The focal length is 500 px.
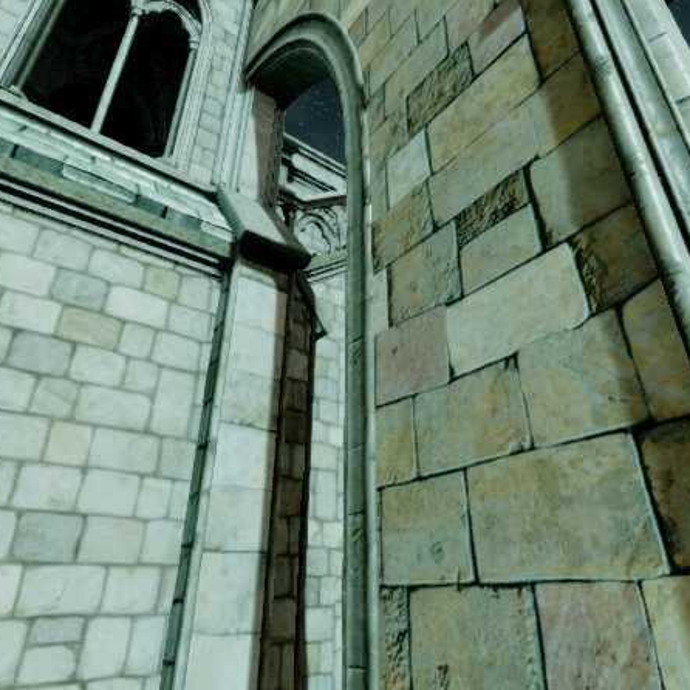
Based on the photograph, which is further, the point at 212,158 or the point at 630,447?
the point at 212,158

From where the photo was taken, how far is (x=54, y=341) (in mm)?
4158

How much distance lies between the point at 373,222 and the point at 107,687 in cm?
369

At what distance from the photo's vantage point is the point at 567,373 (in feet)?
5.83

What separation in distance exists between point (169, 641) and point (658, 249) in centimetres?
414

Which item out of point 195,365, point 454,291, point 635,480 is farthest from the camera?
point 195,365

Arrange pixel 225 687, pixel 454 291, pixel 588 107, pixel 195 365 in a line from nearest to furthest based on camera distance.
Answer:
pixel 588 107 < pixel 454 291 < pixel 225 687 < pixel 195 365

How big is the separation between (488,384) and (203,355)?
3.47m

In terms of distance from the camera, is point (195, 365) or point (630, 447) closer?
point (630, 447)

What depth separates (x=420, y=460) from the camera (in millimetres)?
2274

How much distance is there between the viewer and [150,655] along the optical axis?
3.84 metres

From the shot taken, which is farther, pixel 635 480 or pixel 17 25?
pixel 17 25

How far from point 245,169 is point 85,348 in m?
3.43

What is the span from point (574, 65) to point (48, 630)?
4.61m

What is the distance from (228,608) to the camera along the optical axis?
13.0 feet

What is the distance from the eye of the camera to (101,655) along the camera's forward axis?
12.0 feet

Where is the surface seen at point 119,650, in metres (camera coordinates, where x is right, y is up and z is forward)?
(-1.61, -2.19, 3.74)

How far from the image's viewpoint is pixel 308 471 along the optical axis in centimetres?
593

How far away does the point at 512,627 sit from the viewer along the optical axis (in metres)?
1.72

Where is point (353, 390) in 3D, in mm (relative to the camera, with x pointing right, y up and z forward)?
(54, -260, 2915)

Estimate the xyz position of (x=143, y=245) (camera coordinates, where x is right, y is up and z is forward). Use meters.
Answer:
(-1.97, 0.99, 4.87)

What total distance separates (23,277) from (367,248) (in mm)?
3006

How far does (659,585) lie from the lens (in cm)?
139
